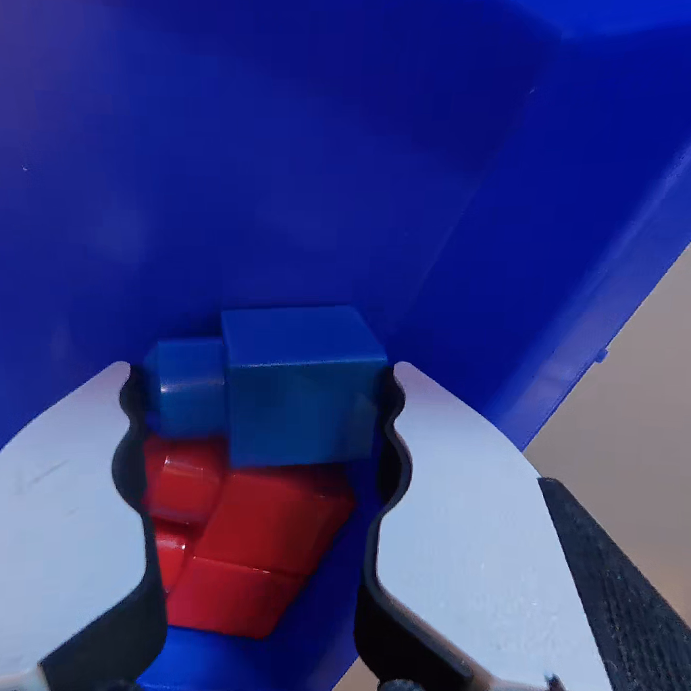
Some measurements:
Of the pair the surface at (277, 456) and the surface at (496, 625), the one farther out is the surface at (277, 456).
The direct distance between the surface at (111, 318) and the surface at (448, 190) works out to 0.095 m.
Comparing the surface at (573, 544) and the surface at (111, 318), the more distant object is the surface at (111, 318).
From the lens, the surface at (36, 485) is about 0.080 m away.
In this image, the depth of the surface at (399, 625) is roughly 0.067 m.
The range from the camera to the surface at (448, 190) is 0.151 m.
